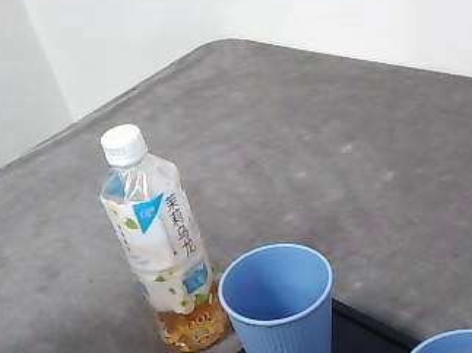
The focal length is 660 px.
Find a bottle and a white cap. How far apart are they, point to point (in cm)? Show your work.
Bottle: at (143, 197), depth ~ 47.2 cm
White cap: at (124, 146), depth ~ 46.3 cm
Difference across the image ~ 3.7 cm
Depth difference = 47.2 - 46.3 = 0.9 cm
Distance = sqrt(difference across the image**2 + depth difference**2) = sqrt(3.7**2 + 0.9**2) = 3.8 cm
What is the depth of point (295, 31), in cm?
97.2
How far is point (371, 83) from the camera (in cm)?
86.2
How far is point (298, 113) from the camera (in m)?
0.848
